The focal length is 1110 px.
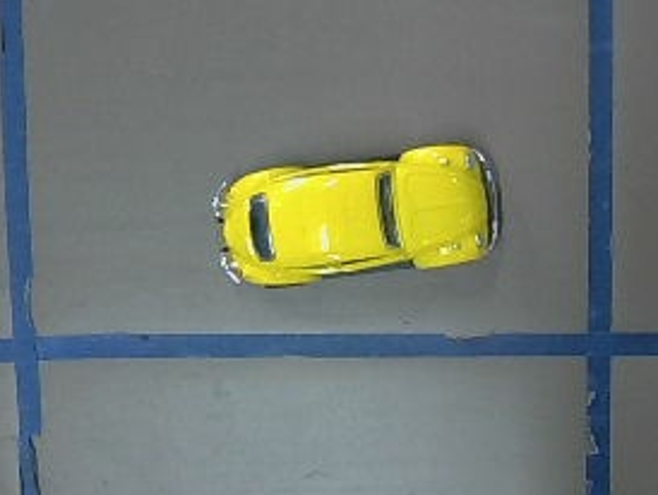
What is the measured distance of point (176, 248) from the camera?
1.568 feet

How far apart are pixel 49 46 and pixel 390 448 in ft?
0.71

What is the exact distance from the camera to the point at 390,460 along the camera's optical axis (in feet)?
1.53

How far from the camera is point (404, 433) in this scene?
465mm

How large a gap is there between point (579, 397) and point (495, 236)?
0.250 ft

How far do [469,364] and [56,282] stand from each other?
176 mm

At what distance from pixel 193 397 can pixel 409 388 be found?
0.09 metres

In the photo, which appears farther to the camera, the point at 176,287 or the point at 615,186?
the point at 176,287

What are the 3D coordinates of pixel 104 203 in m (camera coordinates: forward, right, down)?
(0.482, -0.092, -0.018)

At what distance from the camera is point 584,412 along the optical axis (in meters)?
0.45

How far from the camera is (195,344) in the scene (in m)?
0.48

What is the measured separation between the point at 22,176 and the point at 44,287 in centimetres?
4.7

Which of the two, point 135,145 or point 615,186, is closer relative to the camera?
point 615,186

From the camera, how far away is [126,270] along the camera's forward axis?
0.48 m

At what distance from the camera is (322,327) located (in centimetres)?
46.9

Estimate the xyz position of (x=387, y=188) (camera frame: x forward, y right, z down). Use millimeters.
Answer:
(433, 23, -23)

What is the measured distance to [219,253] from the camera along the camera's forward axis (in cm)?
47.5

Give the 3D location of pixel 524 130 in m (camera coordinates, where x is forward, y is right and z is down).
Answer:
(0.454, 0.080, -0.048)

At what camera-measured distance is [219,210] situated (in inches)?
18.56

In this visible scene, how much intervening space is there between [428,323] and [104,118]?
6.22 inches

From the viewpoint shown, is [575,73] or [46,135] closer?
[575,73]
